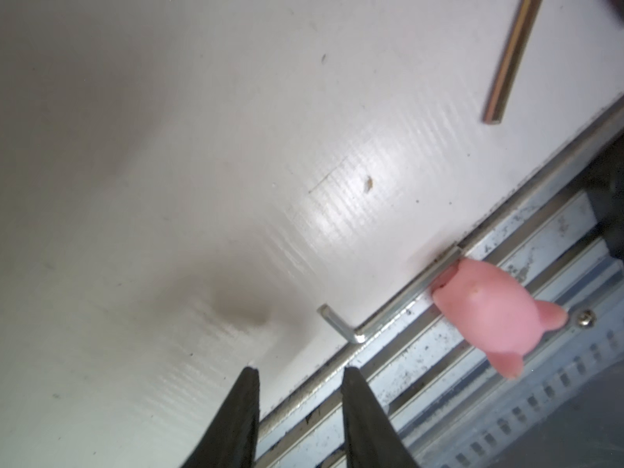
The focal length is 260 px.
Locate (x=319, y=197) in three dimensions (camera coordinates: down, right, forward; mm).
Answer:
(-13, 3, 102)

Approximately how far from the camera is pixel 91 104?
79mm

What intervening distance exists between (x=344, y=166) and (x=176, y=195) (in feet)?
0.207

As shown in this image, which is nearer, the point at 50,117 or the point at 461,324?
the point at 50,117

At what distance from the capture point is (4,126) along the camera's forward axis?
0.076 meters

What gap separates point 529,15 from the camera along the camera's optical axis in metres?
0.097

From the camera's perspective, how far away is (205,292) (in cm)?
10.4

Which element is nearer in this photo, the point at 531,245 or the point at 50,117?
the point at 50,117

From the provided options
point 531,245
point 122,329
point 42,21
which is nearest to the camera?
point 42,21

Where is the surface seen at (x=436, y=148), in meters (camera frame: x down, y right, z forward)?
(-0.032, 0.049, 0.106)

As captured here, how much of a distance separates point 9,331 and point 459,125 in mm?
187

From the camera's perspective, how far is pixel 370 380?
13.2 centimetres

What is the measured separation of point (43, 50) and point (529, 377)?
248 mm

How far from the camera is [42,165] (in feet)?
0.266

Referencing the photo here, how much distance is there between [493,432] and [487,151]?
0.503 ft

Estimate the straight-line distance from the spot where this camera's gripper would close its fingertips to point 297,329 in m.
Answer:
0.026

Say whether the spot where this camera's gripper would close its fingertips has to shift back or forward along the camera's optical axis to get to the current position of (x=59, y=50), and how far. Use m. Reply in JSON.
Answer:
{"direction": "back", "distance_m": 0.020}

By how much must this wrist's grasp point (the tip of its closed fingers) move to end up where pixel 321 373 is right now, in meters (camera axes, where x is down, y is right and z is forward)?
(0.013, 0.009, 0.034)

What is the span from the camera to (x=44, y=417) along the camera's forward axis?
0.106 metres

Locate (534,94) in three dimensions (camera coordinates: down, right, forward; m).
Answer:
(-0.052, 0.089, 0.108)

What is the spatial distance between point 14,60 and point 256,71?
2.75 inches

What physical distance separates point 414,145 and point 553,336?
0.421 feet

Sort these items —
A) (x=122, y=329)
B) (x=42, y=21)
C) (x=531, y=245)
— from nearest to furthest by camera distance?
(x=42, y=21) < (x=122, y=329) < (x=531, y=245)

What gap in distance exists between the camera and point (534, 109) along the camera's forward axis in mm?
110

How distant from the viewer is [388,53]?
0.092 m

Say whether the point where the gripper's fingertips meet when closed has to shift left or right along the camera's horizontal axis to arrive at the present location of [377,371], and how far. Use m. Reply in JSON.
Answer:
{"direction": "right", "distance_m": 0.037}
